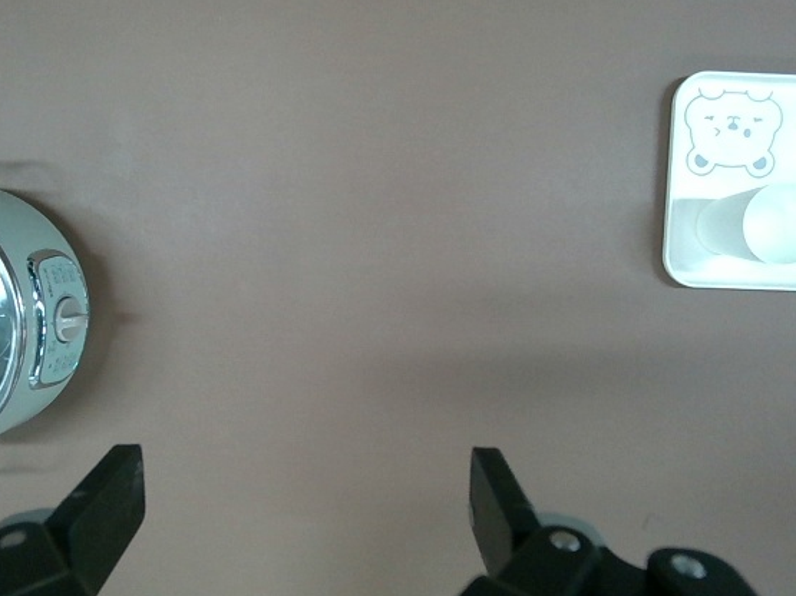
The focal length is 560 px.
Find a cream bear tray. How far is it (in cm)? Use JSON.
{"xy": [730, 202], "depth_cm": 52.3}
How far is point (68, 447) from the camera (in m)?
0.58
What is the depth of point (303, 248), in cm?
57.5
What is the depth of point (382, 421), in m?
0.58
